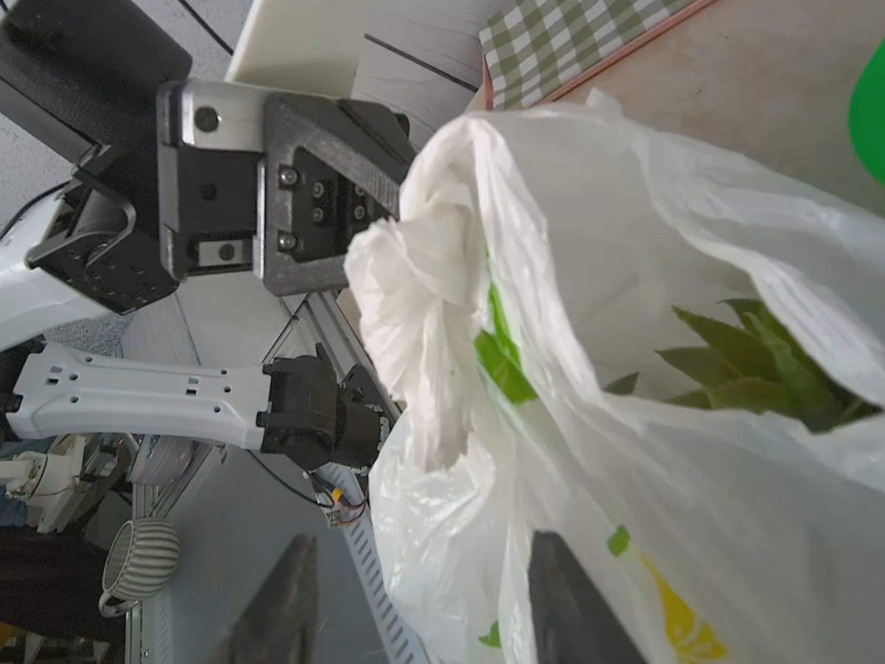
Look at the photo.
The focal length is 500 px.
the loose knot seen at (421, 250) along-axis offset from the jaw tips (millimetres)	35
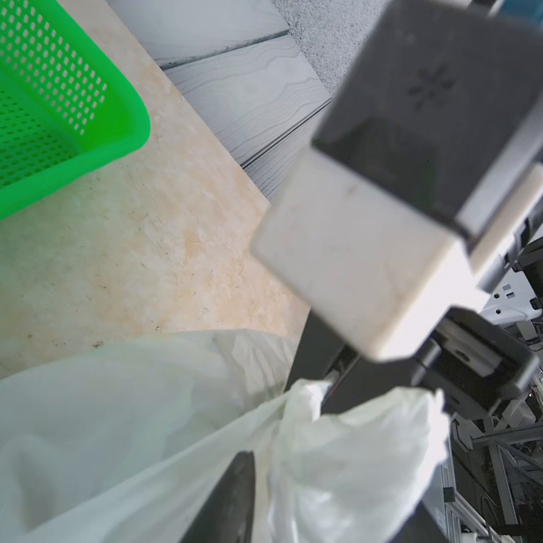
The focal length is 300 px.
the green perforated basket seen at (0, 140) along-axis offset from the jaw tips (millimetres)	274
